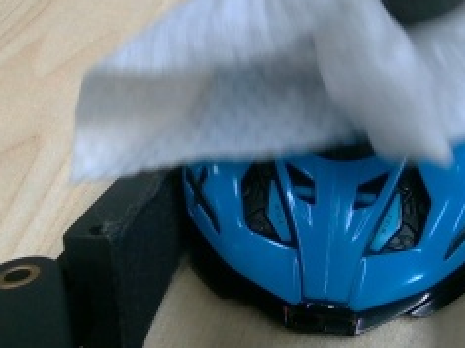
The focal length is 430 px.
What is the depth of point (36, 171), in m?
0.116
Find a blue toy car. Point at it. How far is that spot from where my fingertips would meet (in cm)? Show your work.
Where the fingertips would meet: at (325, 180), depth ~ 11.4 cm
Blue toy car: at (343, 234), depth ~ 7.9 cm
Forward = object depth - fingertip depth = 7.9 - 11.4 = -3.5 cm
Right of the fingertips ~ 0.0 cm
Down from the fingertips ~ 0.8 cm
Total distance = sqrt(forward**2 + right**2 + down**2) = sqrt((-3.5)**2 + 0.0**2 + 0.8**2) = 3.6 cm
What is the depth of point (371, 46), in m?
0.062
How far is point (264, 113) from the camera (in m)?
0.078
